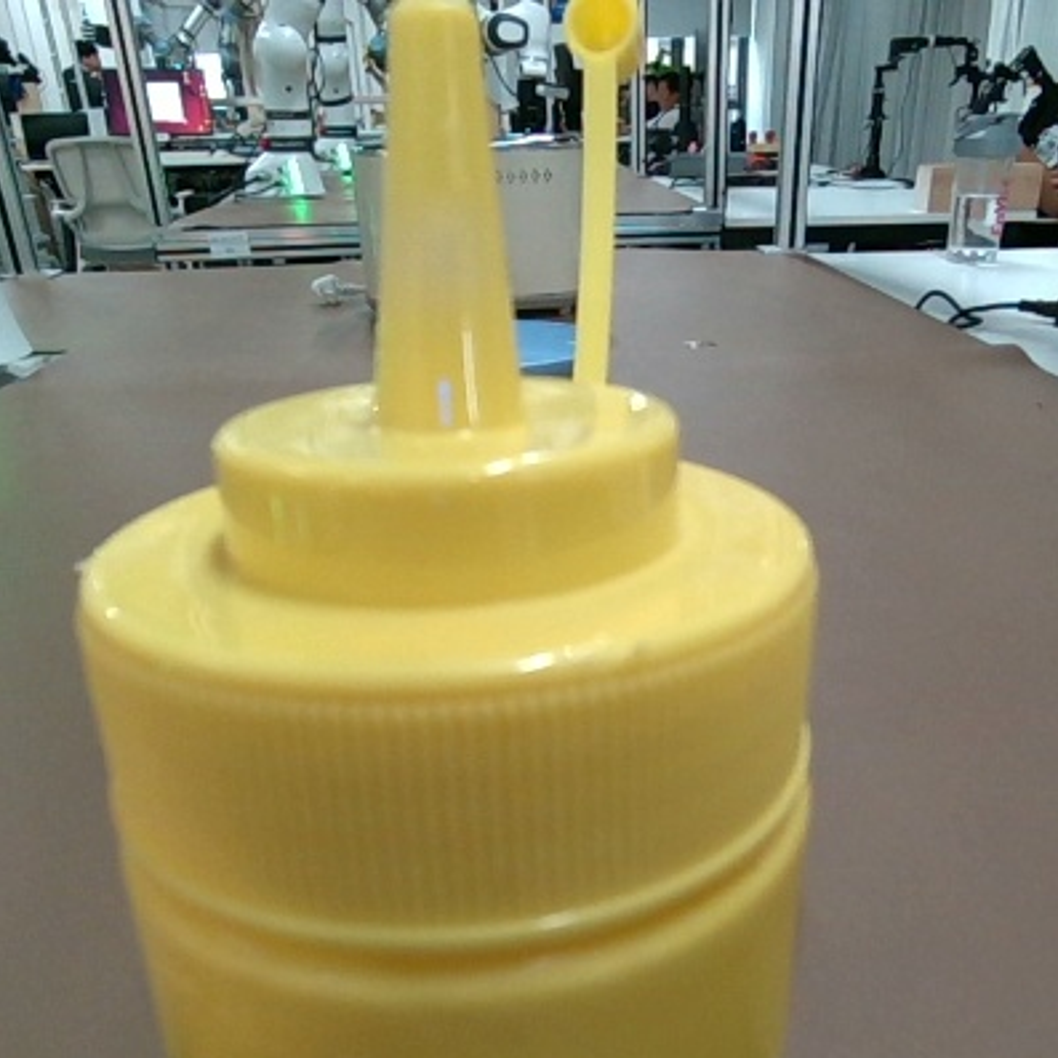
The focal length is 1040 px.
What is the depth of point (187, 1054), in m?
0.082
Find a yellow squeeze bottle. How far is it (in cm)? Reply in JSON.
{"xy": [449, 680], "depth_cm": 6.3}
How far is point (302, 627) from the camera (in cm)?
6.7
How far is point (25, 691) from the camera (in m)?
0.434
